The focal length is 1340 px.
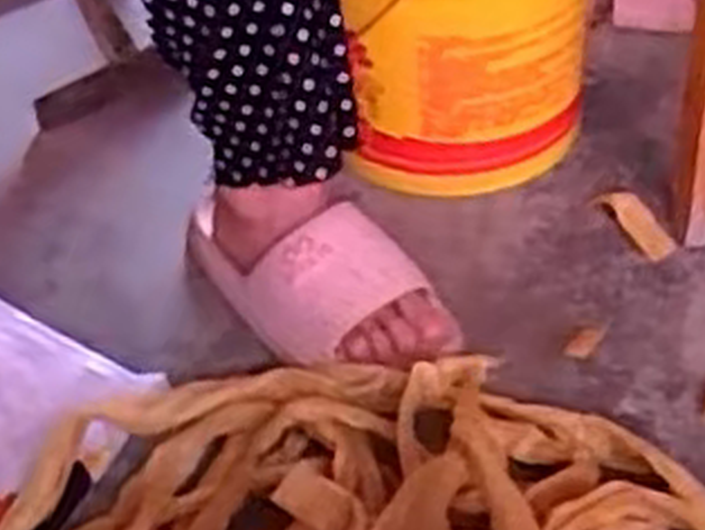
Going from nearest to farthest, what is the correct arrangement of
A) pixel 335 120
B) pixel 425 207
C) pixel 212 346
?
pixel 335 120 < pixel 212 346 < pixel 425 207

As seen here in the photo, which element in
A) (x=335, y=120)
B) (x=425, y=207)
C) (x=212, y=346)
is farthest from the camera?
(x=425, y=207)

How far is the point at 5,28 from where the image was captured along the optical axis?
4.248ft

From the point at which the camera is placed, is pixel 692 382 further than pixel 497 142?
No

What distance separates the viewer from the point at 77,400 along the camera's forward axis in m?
0.859

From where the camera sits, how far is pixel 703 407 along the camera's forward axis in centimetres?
87.6

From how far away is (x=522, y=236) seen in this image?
101.6 cm

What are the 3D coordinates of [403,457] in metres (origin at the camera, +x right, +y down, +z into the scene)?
(0.033, 0.122, 0.871)

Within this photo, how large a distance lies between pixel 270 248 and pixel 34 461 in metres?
0.220

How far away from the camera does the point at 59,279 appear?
1012 millimetres

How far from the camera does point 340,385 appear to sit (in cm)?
88.3

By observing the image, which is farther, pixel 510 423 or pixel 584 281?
pixel 584 281

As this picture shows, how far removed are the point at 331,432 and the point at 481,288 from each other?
0.202 meters

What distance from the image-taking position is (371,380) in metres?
0.888

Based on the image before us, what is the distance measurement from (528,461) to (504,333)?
0.392 feet

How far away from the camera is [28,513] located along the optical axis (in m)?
0.794

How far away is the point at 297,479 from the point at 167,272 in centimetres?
27.5

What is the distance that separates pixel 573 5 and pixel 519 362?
10.48 inches

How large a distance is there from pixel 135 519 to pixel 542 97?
1.438 ft

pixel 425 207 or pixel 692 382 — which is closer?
pixel 692 382

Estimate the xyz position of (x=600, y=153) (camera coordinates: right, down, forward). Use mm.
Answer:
(201, -90, 1080)

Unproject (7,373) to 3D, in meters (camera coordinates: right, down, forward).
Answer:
(-0.215, 0.067, 0.854)

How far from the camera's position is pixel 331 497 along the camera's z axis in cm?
78.5
